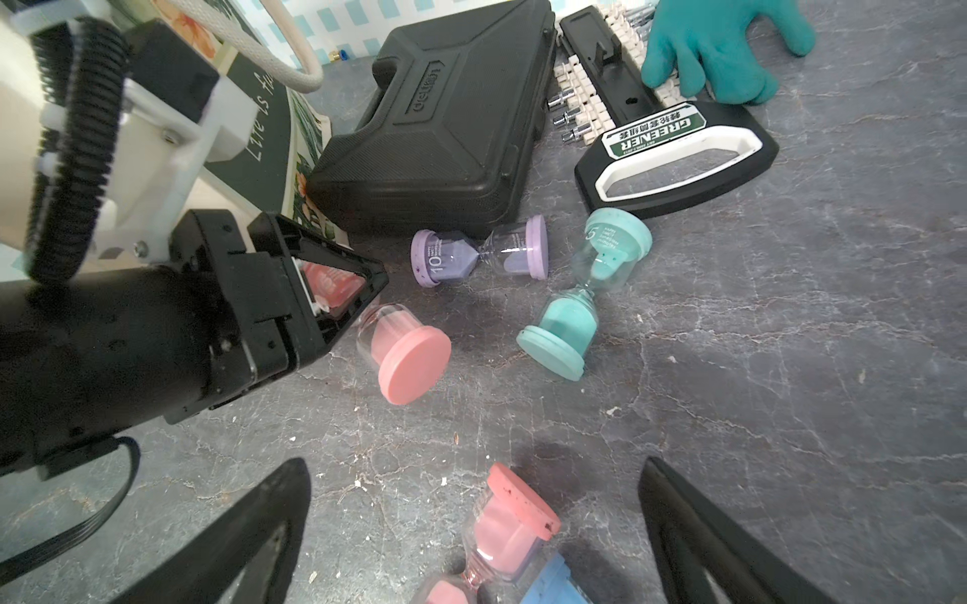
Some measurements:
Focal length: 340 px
| the teal hourglass located at (581, 298) distance along gripper axis (inches) | 5.0 |
| the teal hourglass located at (581, 298) L/R | right |
